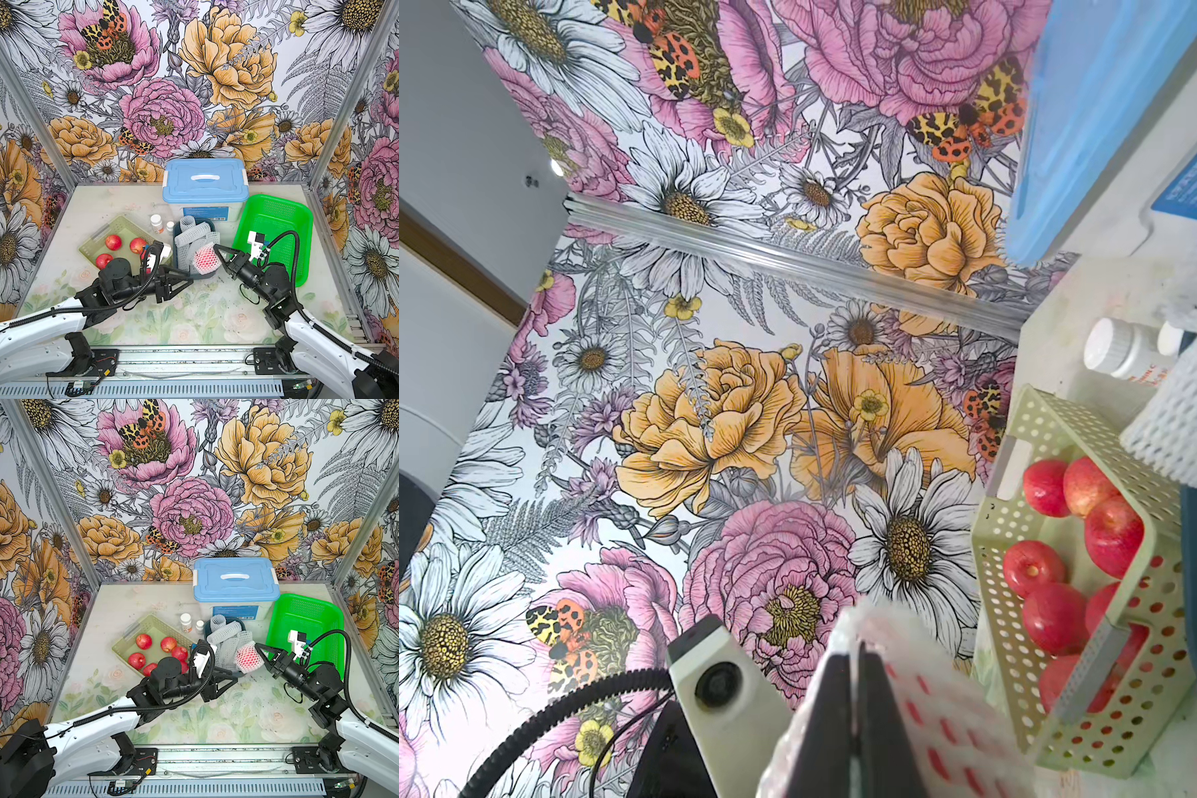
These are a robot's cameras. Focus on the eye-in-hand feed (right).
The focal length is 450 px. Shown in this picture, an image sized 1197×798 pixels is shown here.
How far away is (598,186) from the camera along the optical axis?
972 mm

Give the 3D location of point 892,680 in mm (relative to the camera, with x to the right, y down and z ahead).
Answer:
(19, 51, 83)

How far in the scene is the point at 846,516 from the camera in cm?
77.4

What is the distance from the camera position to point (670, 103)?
714 mm

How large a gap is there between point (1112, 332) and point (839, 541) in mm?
548

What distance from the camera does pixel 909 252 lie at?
80.3cm

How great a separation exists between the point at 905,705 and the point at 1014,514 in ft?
1.696

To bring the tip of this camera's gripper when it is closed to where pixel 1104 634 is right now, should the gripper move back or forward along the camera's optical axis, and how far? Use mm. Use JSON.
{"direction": "forward", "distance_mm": 153}

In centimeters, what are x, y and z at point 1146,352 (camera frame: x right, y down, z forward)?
(27.3, -3.4, 31.8)

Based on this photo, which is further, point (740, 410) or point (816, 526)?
point (740, 410)

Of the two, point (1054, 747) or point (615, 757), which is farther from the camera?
point (615, 757)

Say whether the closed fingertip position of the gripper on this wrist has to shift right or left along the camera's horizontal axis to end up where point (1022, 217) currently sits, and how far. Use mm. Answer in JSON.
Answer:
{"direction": "right", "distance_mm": 142}

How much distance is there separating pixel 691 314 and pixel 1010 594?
74.1cm

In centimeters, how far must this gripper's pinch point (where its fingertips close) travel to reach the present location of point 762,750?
15.2

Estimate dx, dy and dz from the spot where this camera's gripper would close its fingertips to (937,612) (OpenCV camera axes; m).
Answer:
(0.220, 0.279, 0.615)

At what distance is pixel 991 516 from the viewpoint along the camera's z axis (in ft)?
1.760

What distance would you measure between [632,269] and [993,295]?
731 mm

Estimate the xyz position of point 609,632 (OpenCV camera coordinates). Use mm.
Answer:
(-300, 356, 760)

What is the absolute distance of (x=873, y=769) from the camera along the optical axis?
0.060m

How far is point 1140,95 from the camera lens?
19.1 cm

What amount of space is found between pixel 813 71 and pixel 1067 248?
1.433 ft

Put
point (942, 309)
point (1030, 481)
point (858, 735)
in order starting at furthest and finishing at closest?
point (942, 309) > point (1030, 481) > point (858, 735)

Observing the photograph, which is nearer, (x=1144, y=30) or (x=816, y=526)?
(x=1144, y=30)

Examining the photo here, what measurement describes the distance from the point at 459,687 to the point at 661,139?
2.883ft

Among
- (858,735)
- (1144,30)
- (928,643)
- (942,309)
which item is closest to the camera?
(858,735)

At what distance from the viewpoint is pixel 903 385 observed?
0.838 metres

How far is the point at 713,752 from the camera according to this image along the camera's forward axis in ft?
0.673
